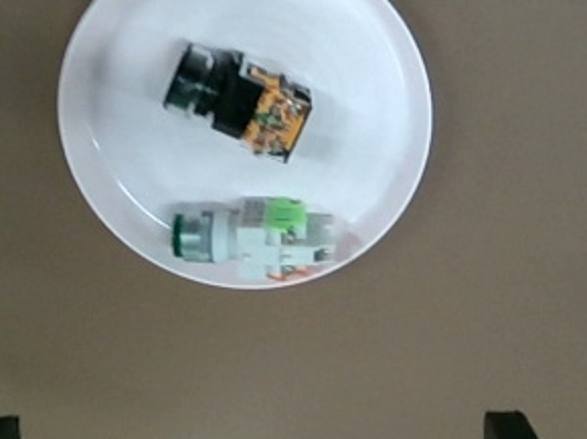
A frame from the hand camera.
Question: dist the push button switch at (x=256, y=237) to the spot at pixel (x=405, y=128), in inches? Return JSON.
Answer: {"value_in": 3.7}

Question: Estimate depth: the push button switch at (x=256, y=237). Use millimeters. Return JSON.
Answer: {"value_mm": 396}

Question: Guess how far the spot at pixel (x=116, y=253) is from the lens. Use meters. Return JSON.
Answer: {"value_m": 0.437}

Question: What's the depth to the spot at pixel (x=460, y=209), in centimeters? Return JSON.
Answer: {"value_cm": 41.8}

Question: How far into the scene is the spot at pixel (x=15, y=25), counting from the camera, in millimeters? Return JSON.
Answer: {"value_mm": 383}

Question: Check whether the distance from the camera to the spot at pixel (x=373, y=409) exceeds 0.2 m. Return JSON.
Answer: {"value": true}

